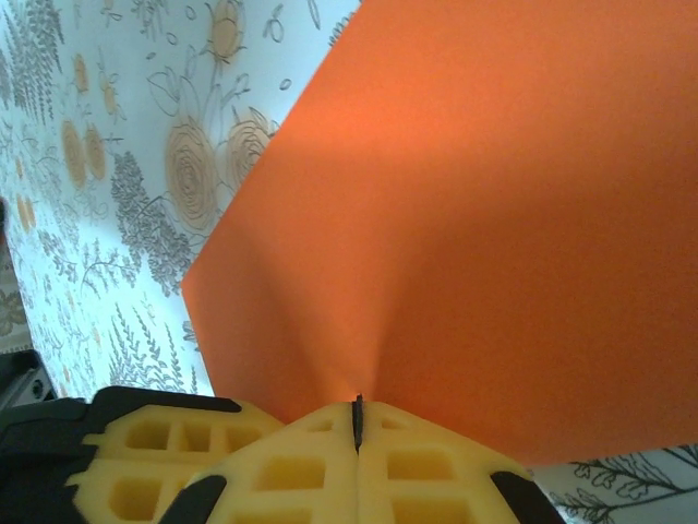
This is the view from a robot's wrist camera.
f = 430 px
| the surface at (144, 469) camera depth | 9.7 cm |
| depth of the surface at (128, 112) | 18.5 cm |
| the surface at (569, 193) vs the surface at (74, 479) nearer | the surface at (569, 193) |
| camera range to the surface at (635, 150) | 6.1 cm |
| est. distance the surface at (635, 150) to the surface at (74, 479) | 12.4 cm |
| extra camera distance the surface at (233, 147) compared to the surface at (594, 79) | 7.1 cm |
